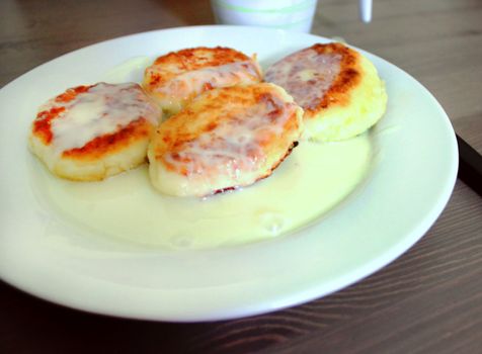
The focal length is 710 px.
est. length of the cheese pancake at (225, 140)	7.8 cm
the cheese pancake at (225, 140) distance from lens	33.8 cm
